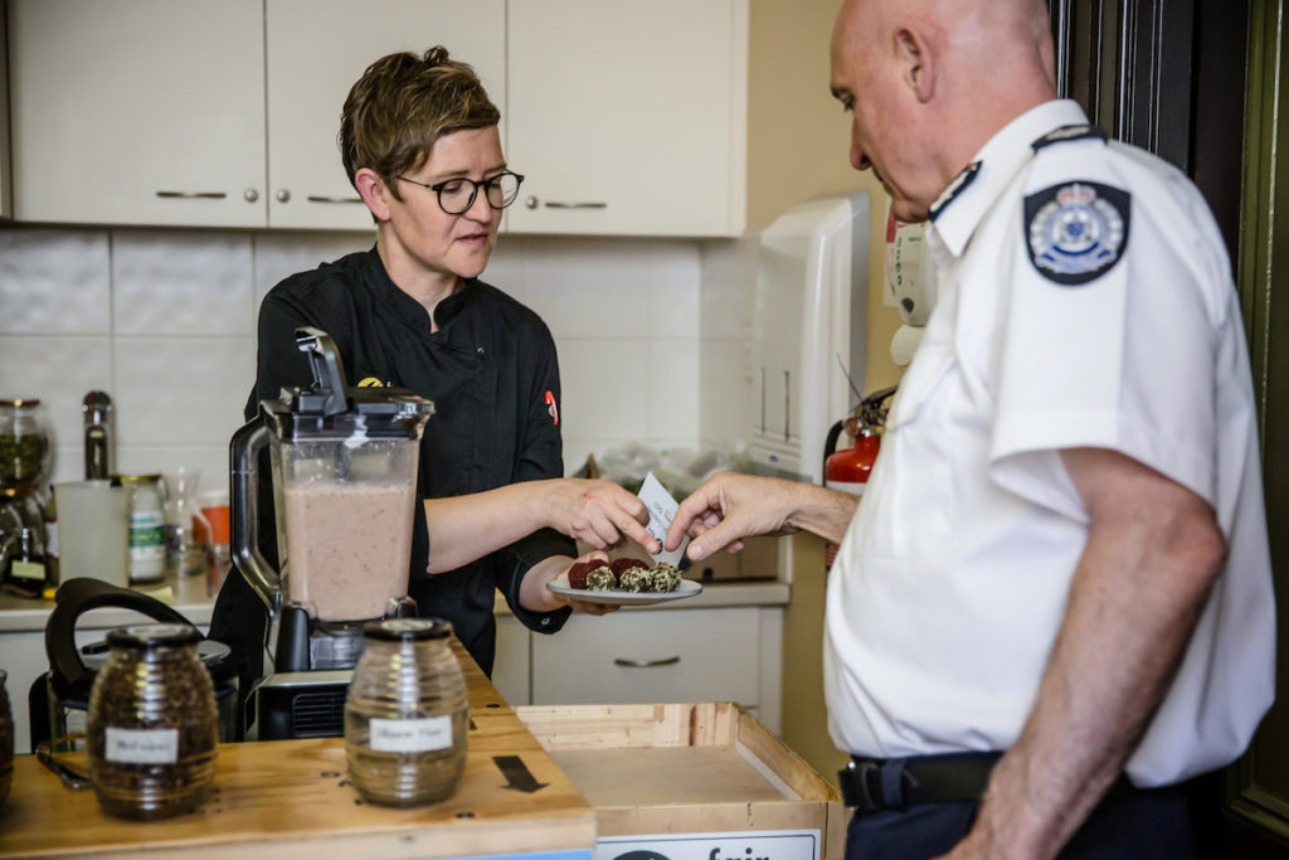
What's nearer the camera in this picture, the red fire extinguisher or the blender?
blender
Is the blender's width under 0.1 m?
no
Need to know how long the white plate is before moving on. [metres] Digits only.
0.18
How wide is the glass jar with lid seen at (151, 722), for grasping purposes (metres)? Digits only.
0.11
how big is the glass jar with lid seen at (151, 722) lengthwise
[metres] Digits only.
0.17
